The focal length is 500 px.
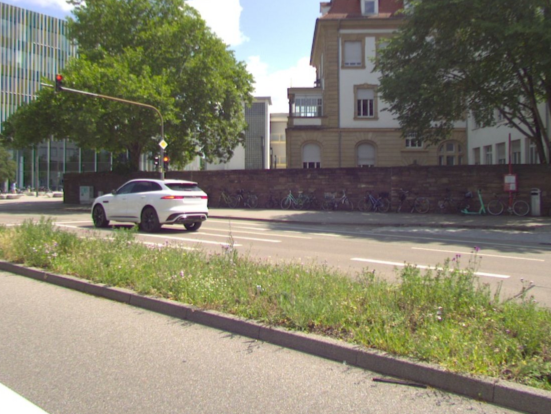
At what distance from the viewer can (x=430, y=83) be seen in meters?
21.5

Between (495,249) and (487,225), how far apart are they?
6.74 metres

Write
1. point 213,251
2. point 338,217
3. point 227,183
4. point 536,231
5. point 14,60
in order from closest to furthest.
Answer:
point 213,251, point 536,231, point 338,217, point 227,183, point 14,60

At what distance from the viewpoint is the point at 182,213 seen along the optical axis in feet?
49.5

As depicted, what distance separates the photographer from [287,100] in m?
52.0

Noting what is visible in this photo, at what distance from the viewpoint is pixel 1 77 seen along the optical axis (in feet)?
237

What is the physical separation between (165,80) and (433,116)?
1704 centimetres

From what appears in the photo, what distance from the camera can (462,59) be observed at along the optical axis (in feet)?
64.4

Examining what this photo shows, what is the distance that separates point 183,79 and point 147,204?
23.1 m

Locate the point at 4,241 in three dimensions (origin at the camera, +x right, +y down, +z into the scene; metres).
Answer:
(-4.94, 0.60, 9.07)

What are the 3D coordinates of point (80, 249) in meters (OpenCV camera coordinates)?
(-3.09, 0.66, 7.92)

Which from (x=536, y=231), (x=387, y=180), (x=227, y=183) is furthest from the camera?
(x=227, y=183)

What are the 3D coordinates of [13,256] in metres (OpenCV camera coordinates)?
(-4.50, 0.82, 8.56)

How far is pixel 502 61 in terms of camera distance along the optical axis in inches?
871

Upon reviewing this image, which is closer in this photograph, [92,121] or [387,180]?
[387,180]

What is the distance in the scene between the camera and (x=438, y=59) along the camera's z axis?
20.1 metres

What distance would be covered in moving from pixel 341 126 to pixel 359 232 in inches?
1014

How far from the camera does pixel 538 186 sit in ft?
72.5

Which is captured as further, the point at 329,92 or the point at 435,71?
the point at 329,92

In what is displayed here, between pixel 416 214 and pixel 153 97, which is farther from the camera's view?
pixel 153 97

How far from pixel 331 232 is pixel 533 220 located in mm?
8935

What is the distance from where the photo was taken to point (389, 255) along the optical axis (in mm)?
11134

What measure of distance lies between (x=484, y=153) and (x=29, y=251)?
121 ft
